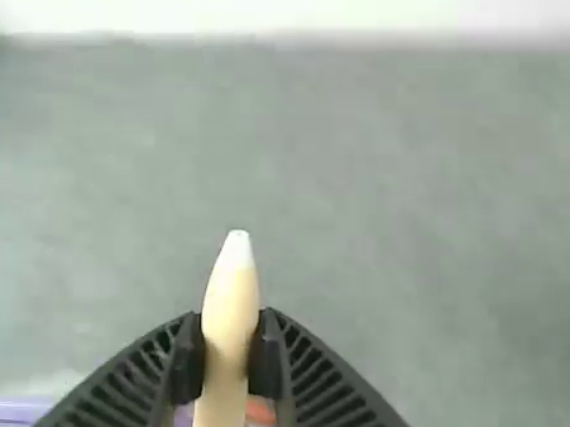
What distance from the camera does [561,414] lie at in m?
0.34

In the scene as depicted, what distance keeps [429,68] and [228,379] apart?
40.7 centimetres

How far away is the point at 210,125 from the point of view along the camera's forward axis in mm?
489

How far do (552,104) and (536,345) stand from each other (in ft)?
0.63

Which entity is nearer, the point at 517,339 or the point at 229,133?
the point at 517,339

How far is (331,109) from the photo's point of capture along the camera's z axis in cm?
47.5

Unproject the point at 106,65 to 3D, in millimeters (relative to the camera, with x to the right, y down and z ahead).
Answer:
(-172, -143, 552)

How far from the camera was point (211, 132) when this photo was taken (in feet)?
1.59

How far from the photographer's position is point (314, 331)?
38.0 centimetres

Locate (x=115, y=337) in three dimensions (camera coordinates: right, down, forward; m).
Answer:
(-0.121, 0.089, 0.401)

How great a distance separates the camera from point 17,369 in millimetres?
401

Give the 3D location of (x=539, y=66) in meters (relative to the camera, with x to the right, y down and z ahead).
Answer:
(0.200, -0.116, 0.464)

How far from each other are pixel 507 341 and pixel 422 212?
0.10m

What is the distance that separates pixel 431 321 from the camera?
37.5 centimetres

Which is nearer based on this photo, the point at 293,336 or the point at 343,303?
the point at 293,336

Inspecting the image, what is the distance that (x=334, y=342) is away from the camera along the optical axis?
375 mm

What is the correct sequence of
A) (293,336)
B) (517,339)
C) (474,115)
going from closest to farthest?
1. (293,336)
2. (517,339)
3. (474,115)

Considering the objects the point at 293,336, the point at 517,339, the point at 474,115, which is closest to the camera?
the point at 293,336

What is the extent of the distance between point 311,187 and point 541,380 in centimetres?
20.4

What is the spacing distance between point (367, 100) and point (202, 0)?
0.18m

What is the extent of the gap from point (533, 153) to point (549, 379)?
164 mm

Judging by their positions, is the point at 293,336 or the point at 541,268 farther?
the point at 541,268

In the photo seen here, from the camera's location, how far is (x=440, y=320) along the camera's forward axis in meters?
0.38
